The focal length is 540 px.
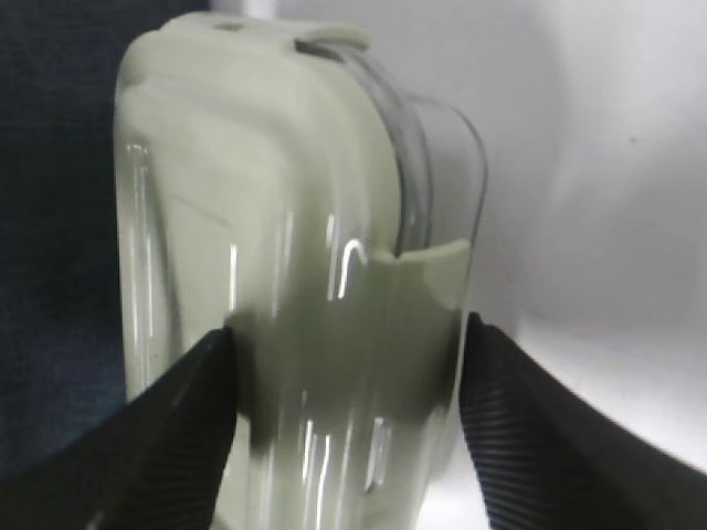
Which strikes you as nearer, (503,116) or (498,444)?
(498,444)

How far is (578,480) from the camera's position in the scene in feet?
0.220

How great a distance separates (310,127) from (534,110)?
0.192 ft

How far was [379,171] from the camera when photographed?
8.8cm

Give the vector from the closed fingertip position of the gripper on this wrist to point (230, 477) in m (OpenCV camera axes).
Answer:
(-0.029, 0.030, 0.008)

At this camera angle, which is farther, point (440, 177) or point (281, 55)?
point (440, 177)

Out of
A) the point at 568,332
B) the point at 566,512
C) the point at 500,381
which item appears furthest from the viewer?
the point at 568,332

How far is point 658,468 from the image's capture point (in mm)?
69

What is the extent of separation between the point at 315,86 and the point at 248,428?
2.88 inches

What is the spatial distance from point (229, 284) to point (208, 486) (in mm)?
38

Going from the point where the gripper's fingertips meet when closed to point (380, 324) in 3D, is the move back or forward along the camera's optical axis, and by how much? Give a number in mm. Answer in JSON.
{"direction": "back", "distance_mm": 24}

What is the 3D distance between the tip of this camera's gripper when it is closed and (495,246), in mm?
47

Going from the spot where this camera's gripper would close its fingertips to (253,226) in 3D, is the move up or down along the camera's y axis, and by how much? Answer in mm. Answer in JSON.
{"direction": "up", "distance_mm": 29}

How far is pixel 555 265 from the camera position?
126mm

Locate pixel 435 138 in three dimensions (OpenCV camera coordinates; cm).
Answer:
(2.1, -2.8, 14.3)

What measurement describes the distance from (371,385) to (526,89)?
74mm

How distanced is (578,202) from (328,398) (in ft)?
0.224

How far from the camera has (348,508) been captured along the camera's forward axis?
0.111 m

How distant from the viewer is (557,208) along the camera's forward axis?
123 millimetres

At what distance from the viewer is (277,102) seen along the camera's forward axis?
0.096 meters

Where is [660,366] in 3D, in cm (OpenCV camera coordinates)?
(6.3, 2.5, 11.3)

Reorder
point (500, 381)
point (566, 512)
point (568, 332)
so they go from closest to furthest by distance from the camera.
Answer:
1. point (566, 512)
2. point (500, 381)
3. point (568, 332)

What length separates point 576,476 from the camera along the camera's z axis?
68mm

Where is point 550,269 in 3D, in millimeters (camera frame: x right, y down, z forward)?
(45, 6, 127)

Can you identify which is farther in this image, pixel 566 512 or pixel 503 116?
pixel 503 116

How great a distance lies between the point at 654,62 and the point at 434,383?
0.247ft

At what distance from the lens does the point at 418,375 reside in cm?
10.5
